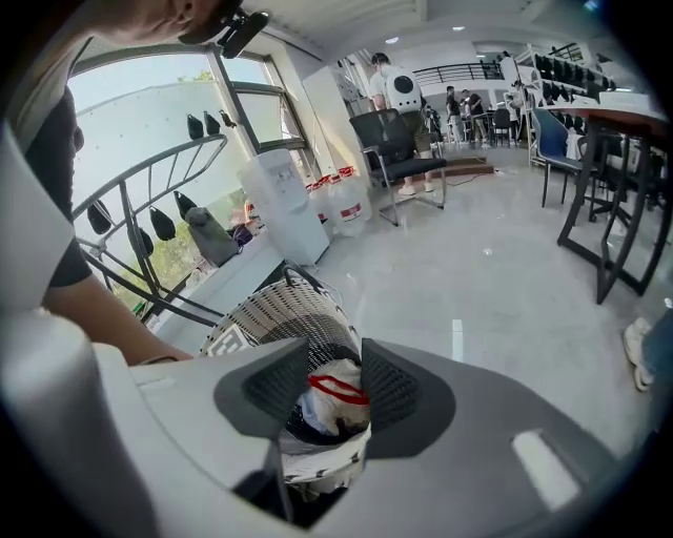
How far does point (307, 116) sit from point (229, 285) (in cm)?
229.2

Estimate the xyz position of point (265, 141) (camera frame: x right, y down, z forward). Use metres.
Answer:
(-0.796, -1.385, 1.470)

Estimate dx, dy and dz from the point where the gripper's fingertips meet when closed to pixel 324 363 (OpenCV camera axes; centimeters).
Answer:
(-3.2, 29.9, 40.0)

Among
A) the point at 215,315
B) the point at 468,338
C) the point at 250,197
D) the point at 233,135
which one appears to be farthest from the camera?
the point at 233,135

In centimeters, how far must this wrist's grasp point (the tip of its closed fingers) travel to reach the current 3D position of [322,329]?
41.0

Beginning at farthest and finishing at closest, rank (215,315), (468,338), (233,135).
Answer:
(233,135) > (215,315) > (468,338)

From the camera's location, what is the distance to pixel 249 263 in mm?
1047

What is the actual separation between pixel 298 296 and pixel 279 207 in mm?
753

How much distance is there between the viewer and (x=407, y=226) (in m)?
1.21

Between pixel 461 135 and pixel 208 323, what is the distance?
4.64 metres

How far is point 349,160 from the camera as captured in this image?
191.2cm

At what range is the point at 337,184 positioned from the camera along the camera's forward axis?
1219 millimetres

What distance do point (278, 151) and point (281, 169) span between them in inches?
5.01

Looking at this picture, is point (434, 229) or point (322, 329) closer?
point (322, 329)

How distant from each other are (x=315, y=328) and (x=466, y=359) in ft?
1.72

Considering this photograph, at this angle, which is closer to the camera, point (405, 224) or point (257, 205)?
point (257, 205)

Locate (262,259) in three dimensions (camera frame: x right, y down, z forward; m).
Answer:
(-0.550, -0.030, 1.137)

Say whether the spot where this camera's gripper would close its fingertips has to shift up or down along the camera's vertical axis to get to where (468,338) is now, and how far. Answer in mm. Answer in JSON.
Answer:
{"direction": "down", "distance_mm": 224}

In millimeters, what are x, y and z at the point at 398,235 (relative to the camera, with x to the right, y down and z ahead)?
(471, -205, 1151)

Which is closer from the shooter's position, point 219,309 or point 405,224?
point 219,309

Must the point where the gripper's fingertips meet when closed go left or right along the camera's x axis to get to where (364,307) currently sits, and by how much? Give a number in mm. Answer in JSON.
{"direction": "right", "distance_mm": 149}

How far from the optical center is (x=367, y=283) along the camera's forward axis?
89.1cm

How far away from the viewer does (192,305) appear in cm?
70.3

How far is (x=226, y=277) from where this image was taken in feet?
2.96

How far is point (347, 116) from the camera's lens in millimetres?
1532

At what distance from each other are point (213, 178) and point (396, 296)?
5.394 feet

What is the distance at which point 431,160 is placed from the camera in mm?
1005
